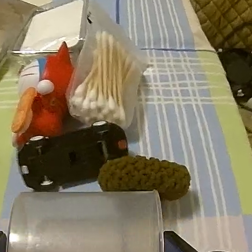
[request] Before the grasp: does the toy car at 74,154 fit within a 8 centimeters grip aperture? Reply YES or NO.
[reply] YES.
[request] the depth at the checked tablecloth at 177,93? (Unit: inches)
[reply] 10.4 inches.
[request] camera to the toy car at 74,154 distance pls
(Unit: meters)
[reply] 0.207 meters.
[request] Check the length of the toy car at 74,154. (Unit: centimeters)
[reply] 6.7 centimeters.
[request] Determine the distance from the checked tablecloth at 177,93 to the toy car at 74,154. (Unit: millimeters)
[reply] 108 millimeters.
